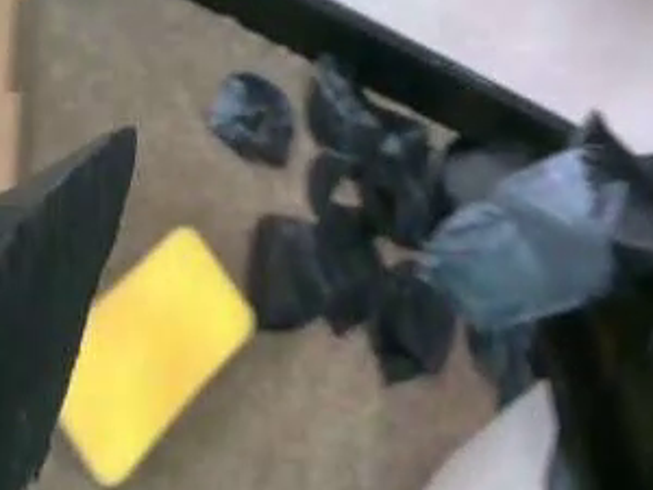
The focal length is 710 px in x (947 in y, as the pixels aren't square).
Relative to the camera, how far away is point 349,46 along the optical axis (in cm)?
52.5

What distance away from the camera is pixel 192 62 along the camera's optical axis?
50.4cm

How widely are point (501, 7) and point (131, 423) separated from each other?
31.9cm

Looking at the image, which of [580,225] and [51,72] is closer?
[580,225]

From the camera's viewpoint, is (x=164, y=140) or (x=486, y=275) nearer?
(x=486, y=275)

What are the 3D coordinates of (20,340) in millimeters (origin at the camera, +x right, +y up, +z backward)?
(-39, -9, -92)

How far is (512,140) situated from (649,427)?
14.49 inches

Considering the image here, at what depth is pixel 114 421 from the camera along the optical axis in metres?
0.393

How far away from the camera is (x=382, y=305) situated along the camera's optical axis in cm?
50.3

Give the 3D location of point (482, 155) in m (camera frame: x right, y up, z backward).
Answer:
(0.130, 0.055, -0.575)

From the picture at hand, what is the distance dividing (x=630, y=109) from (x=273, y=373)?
1.037ft

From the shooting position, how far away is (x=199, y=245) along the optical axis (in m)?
0.434

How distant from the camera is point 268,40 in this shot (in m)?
0.530

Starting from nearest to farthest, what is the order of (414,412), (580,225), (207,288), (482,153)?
(580,225) < (207,288) < (414,412) < (482,153)

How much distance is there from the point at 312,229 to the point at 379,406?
4.01 inches

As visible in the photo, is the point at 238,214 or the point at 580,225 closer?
the point at 580,225

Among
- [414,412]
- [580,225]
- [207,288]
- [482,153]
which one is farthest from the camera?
[482,153]

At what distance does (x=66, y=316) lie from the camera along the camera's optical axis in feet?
0.337

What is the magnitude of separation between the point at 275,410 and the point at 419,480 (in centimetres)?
10.4

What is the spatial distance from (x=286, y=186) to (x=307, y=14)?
96 mm

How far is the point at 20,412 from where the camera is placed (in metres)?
0.092

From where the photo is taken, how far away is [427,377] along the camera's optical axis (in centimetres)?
50.3

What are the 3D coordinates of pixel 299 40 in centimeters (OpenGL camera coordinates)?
(-1.9, 11.6, -52.7)
